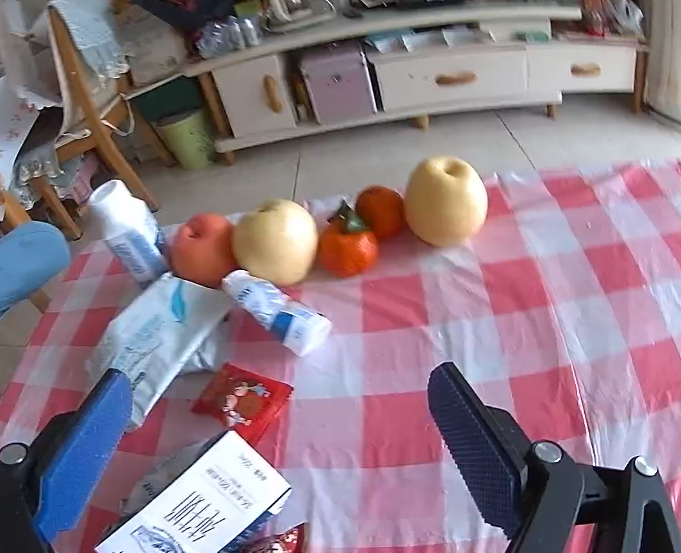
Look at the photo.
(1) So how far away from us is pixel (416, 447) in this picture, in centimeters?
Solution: roughly 25.1 centimeters
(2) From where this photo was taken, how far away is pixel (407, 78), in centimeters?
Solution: roughly 119.9 centimeters
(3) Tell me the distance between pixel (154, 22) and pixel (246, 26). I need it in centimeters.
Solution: roughly 43.3 centimeters
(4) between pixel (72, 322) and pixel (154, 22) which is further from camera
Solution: pixel (154, 22)
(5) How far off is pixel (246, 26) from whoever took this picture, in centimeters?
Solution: roughly 107.3 centimeters
